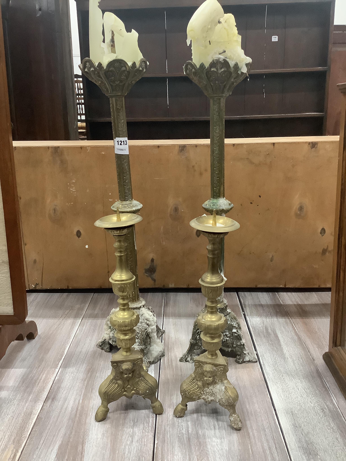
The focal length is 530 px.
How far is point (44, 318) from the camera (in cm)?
170.3
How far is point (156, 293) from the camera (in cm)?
187.1
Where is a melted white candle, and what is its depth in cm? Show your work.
Location: (119, 41)
Endpoints: (104, 13), (131, 63)
Size in pixels = √((131 - 104)² + (63 - 13)²) = 57 px
Actual size ≈ 14.1 cm
Depth = focal length × actual size / size in pixels = 530 × 14.1 / 57 = 131.1 cm
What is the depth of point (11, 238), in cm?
142.3
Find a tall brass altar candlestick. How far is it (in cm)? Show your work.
Location: (115, 93)
Endpoints: (110, 13), (146, 364)
Size in pixels = √((146 - 110)² + (364 - 13)²) = 353 px
Actual size ≈ 92.0 cm
Depth = focal length × actual size / size in pixels = 530 × 92.0 / 353 = 138.1 cm
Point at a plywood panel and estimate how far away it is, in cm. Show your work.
Location: (171, 201)
Endpoints: (21, 212), (333, 210)
Size in pixels = √((333 - 21)² + (212 - 210)²) = 312 px
Actual size ≈ 103.3 cm
Depth = focal length × actual size / size in pixels = 530 × 103.3 / 312 = 175.5 cm
